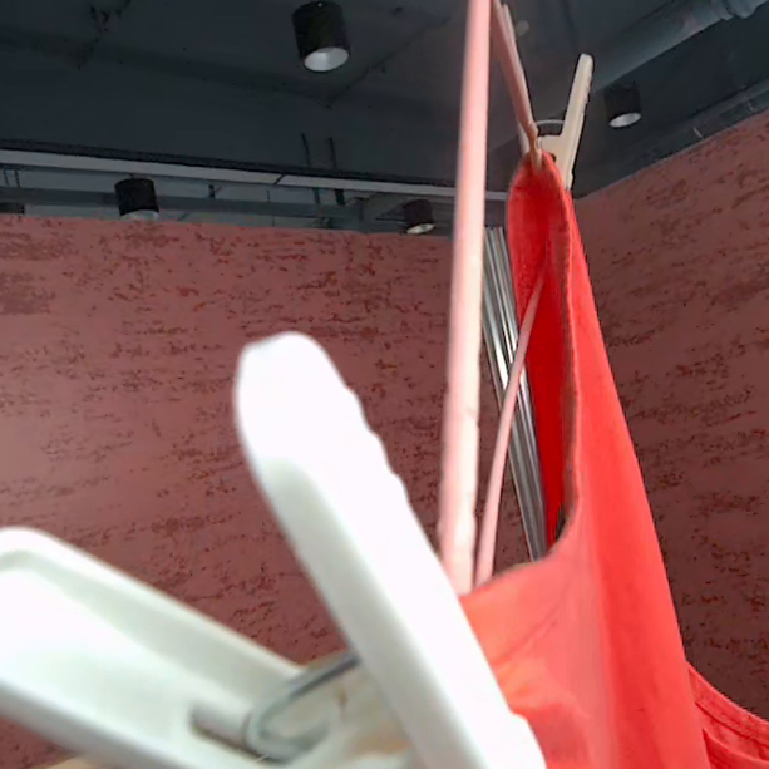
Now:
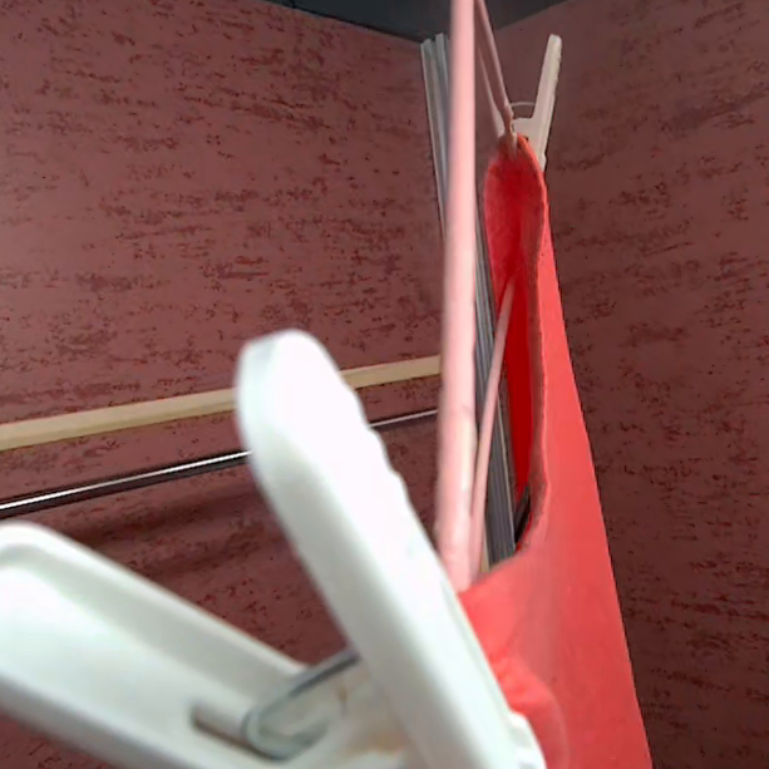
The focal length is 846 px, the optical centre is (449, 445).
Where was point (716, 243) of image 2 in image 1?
out of view
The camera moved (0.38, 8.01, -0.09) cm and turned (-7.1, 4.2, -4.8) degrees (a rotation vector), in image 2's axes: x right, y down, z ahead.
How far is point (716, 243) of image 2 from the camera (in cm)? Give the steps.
Same point in image 1: out of view, so can't triangulate
Depth ≈ 85.1 cm
